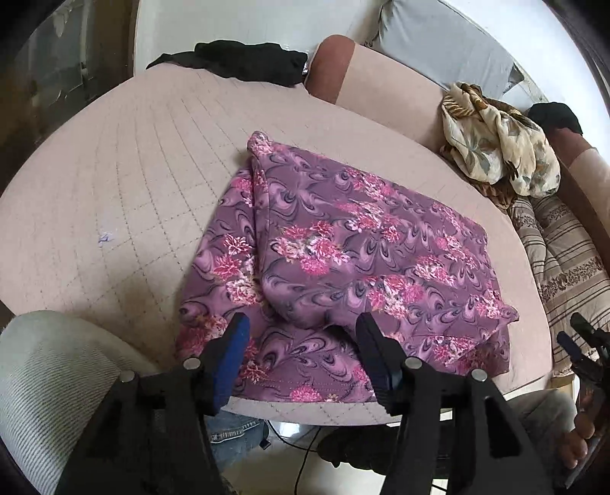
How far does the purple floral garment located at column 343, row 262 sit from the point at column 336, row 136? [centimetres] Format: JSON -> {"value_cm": 30.3}
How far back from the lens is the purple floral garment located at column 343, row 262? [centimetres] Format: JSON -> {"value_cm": 20.3}
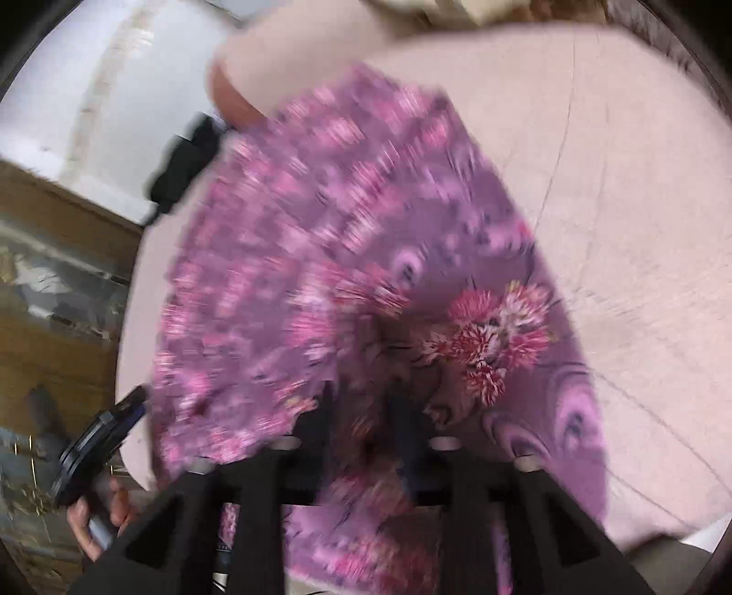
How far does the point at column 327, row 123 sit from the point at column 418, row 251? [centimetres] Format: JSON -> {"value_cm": 21.7}
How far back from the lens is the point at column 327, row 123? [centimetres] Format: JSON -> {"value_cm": 26.0}
